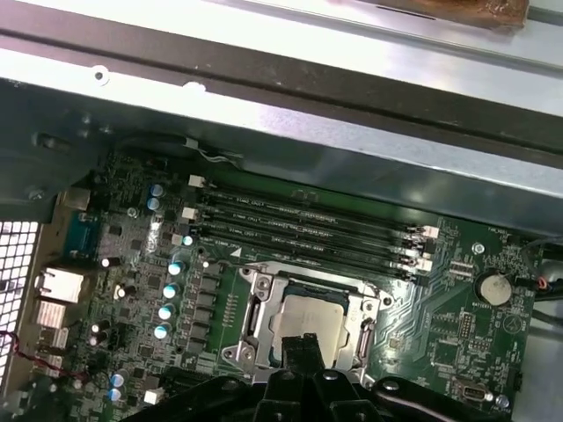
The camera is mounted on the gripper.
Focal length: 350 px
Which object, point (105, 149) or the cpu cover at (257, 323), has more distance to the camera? The cpu cover at (257, 323) is farther.
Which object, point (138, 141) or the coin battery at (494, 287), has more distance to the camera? The coin battery at (494, 287) is farther.
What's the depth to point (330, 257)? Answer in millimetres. Its depth is about 227mm.
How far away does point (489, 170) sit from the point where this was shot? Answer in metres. It's 0.080m away.
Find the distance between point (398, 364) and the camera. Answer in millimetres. It's roughly 227mm from the lens.
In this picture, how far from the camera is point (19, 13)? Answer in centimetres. Maybe 8.1cm.
